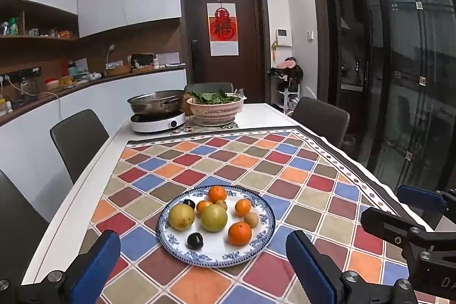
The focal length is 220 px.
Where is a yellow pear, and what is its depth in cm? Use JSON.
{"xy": [182, 216], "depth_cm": 36.5}
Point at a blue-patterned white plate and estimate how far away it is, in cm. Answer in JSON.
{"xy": [261, 243], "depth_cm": 33.1}
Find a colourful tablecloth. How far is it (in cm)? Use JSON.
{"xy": [275, 180], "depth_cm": 51.1}
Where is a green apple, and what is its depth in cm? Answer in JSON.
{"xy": [213, 217], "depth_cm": 36.3}
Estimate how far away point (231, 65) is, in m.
2.26
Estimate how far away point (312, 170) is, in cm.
53.8
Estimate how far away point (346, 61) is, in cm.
194.4
